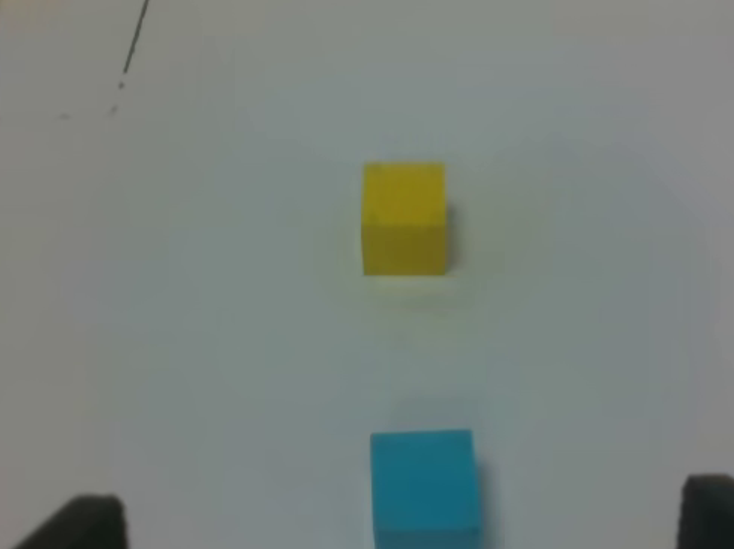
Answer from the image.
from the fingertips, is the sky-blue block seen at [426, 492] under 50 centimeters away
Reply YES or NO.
YES
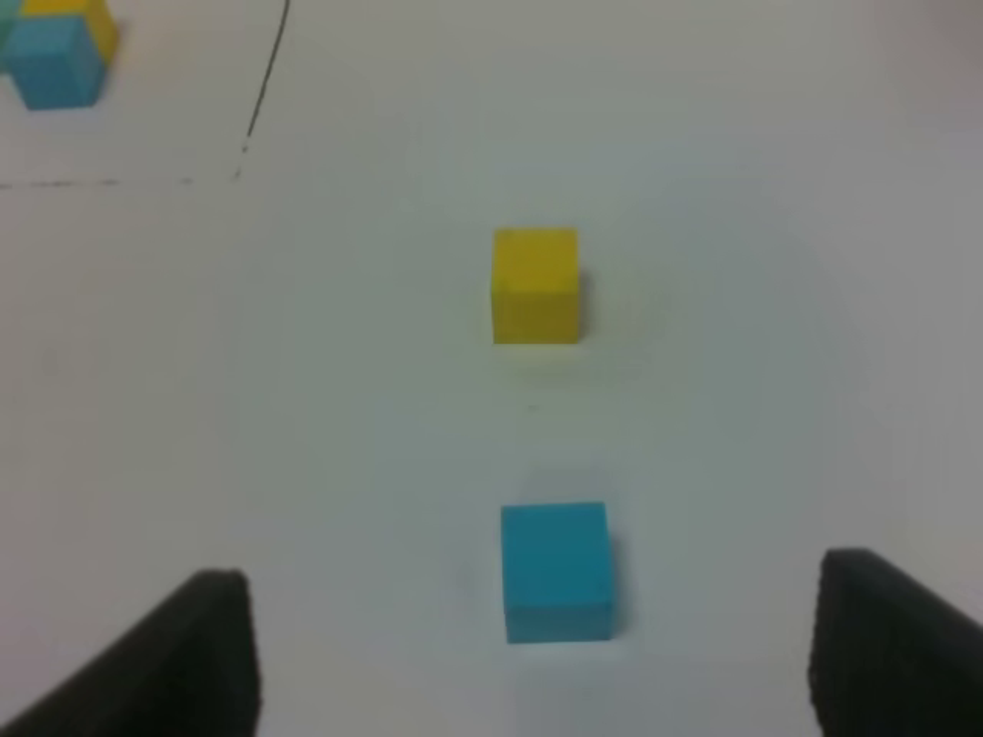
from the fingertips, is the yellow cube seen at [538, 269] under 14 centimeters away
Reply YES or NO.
NO
